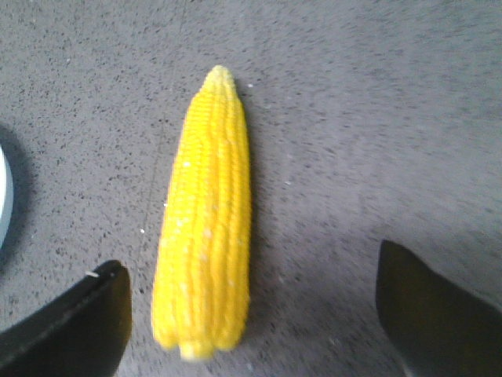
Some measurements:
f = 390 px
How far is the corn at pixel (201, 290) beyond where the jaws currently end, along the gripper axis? around 0.061 meters
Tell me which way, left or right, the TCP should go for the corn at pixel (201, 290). left
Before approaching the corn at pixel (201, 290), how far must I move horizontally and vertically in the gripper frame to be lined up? left by 0.027 meters and down by 0.047 meters
